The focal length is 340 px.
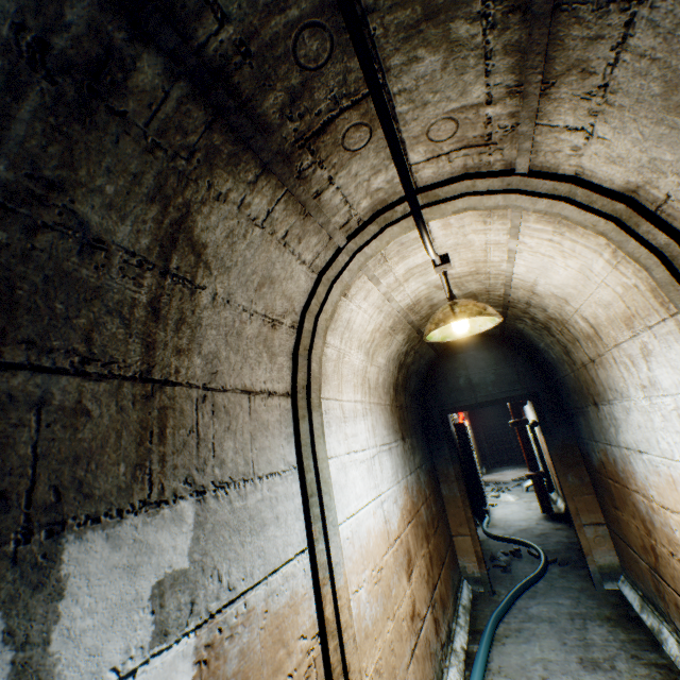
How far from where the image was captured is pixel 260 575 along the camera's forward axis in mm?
1189

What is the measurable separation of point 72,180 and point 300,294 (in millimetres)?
1001

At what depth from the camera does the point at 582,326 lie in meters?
2.44

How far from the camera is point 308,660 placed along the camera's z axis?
50.9 inches

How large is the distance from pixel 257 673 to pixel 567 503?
4208 mm

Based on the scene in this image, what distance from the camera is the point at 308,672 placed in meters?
1.28

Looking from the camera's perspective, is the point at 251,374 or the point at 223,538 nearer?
the point at 223,538

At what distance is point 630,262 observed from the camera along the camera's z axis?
1517mm

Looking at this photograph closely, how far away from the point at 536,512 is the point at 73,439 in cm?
828

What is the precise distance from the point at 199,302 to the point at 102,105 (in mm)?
560

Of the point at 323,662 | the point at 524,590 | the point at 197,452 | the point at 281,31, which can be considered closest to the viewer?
the point at 281,31

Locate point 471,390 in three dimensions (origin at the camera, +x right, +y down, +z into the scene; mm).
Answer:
(1797, 691, 4656)

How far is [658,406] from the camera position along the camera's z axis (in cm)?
184

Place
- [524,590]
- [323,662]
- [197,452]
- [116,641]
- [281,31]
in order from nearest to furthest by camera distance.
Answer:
[116,641]
[281,31]
[197,452]
[323,662]
[524,590]

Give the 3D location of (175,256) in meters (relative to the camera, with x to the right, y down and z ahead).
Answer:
(-0.51, -0.26, 1.06)

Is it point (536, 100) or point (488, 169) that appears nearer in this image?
point (536, 100)

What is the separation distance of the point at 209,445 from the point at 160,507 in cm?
24

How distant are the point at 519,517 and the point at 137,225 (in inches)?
317

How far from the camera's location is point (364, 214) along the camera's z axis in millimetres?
1653

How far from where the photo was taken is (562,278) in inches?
84.4

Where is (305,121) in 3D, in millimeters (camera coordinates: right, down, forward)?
(-115, -726, 1131)

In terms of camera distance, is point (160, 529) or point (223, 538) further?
point (223, 538)

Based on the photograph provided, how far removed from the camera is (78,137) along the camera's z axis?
30.2 inches
